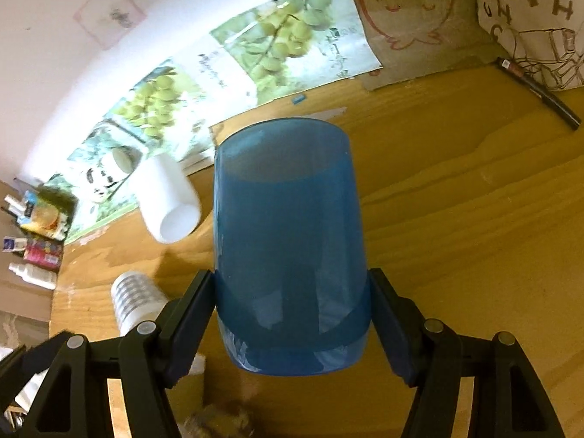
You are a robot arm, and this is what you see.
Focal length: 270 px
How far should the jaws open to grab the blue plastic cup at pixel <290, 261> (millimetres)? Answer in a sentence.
The blue plastic cup at pixel <290, 261> measures 59 mm across.
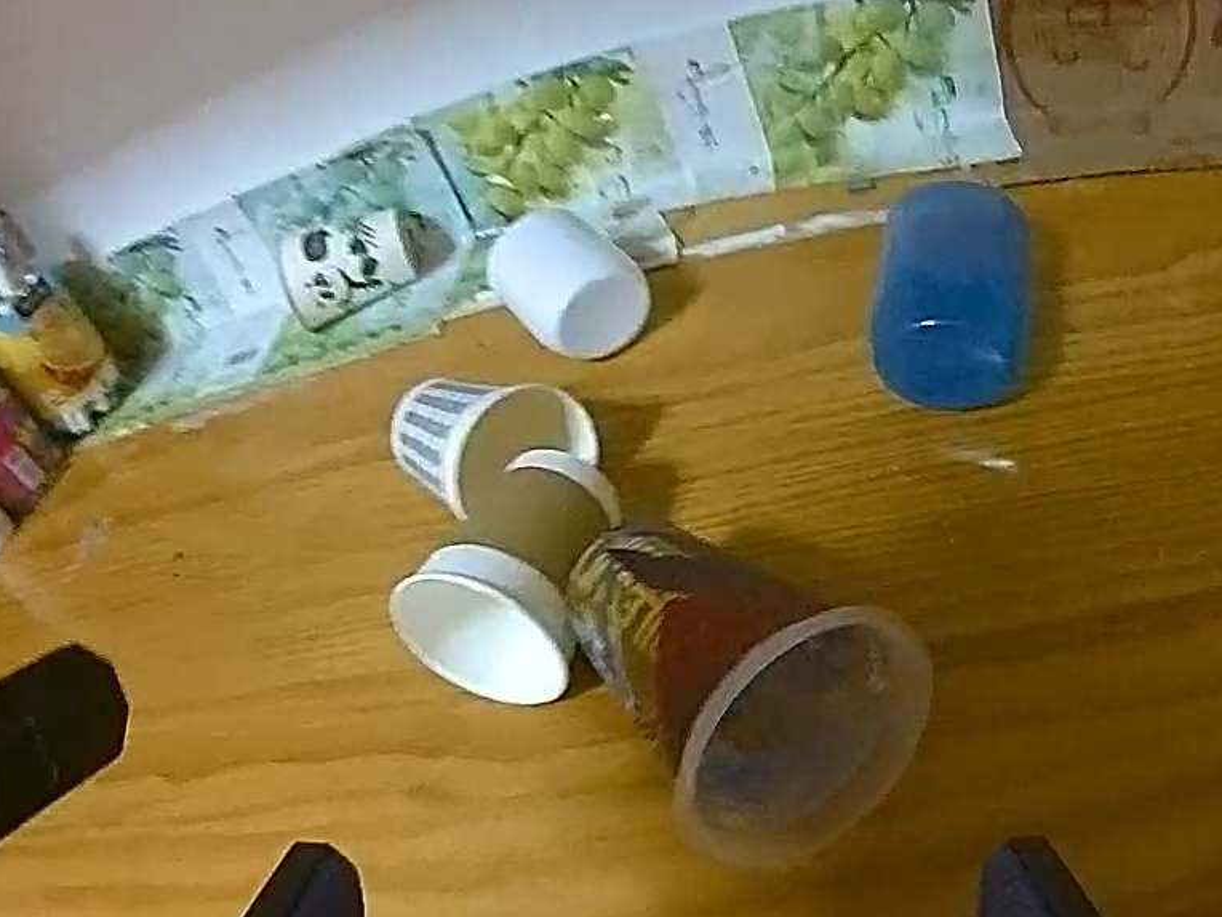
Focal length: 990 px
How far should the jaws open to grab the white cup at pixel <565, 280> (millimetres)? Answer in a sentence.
The white cup at pixel <565, 280> measures 63 mm across.
